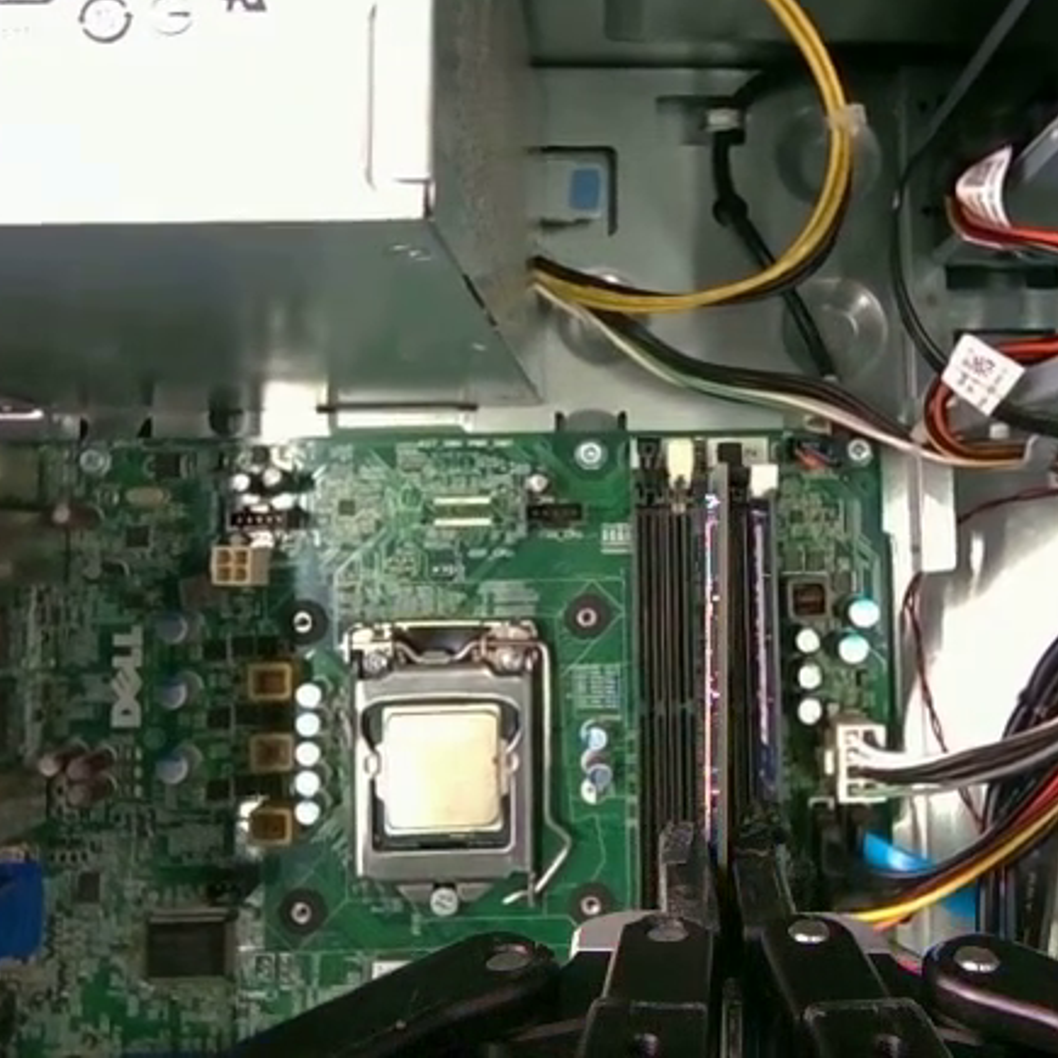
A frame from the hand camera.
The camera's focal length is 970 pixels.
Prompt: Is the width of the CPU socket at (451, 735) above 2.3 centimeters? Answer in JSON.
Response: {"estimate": true}

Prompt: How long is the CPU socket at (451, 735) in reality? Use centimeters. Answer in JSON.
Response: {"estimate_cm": 6.6}

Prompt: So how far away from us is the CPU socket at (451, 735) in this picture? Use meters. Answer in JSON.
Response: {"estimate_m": 0.248}

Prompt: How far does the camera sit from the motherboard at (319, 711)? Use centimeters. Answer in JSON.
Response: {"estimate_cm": 25.2}

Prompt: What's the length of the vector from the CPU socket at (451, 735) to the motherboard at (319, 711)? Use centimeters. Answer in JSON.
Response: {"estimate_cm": 3.6}

